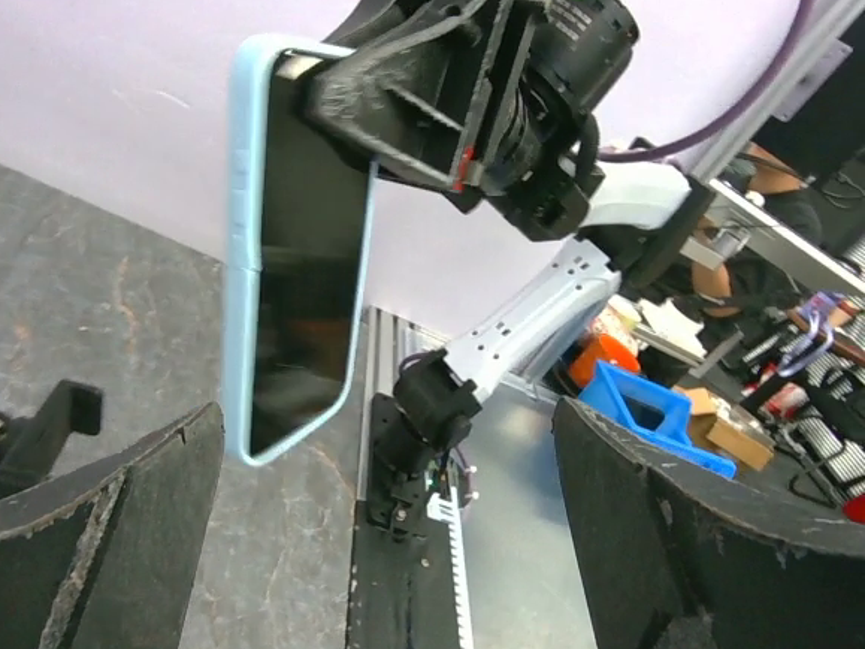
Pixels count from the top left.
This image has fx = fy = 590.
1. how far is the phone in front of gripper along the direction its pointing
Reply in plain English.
Something like 8.4 cm.
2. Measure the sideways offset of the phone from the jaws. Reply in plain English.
Roughly 3.1 cm to the left for the phone.
